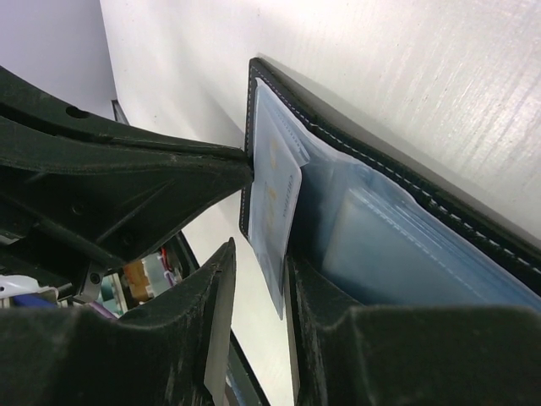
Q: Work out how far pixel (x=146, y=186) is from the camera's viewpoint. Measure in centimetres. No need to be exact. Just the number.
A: 15
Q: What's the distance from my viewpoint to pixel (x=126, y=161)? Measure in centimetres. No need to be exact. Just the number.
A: 14
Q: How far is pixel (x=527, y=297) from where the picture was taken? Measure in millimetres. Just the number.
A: 65
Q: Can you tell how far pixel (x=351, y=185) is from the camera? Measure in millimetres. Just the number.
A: 103
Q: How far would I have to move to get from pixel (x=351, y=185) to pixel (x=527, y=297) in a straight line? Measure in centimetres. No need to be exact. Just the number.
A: 5
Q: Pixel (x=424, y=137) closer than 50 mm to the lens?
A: no
